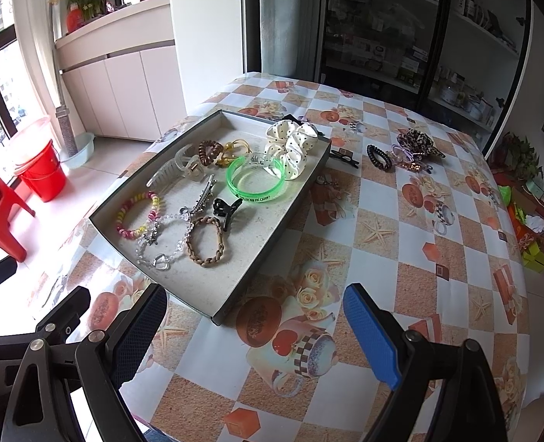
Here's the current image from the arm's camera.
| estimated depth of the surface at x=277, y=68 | 60.6 centimeters |
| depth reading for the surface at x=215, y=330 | 20.7 centimeters |
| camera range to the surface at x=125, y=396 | 15.0 centimeters |
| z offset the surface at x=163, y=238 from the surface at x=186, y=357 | 7.2 centimeters |
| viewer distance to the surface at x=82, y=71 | 84.7 centimeters |
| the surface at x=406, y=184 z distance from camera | 34.8 centimeters |
